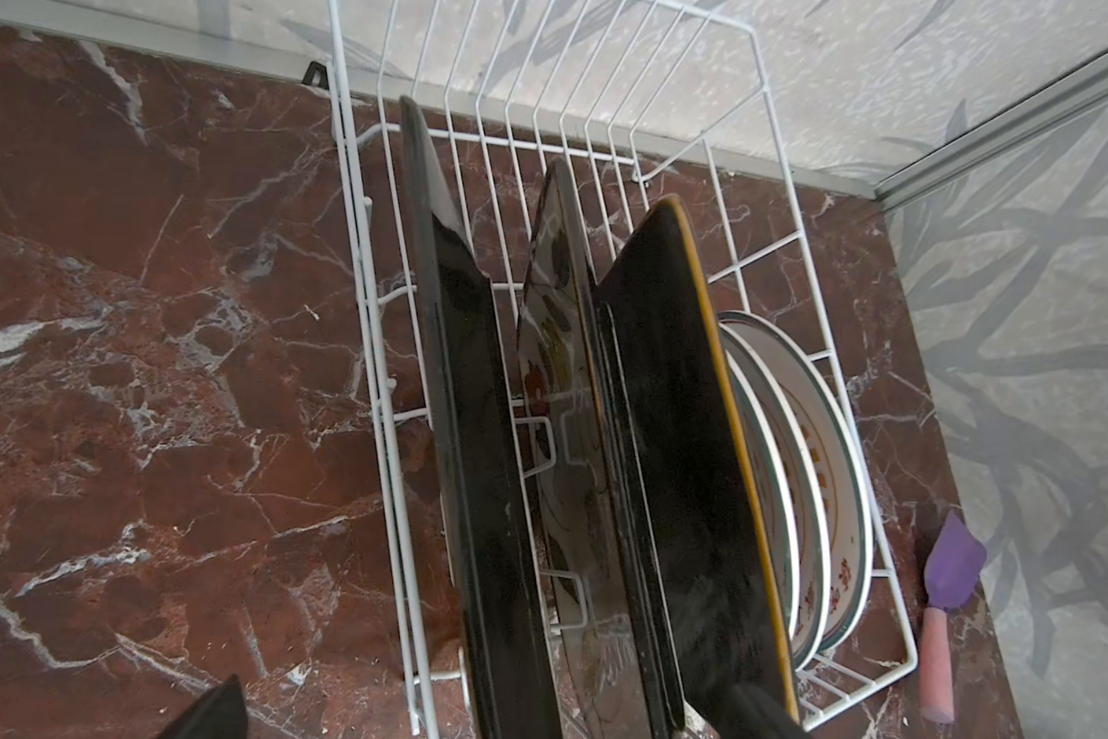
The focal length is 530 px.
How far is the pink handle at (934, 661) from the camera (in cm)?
47.9
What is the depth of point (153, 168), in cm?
31.9
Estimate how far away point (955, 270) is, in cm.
67.1
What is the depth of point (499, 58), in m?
0.43
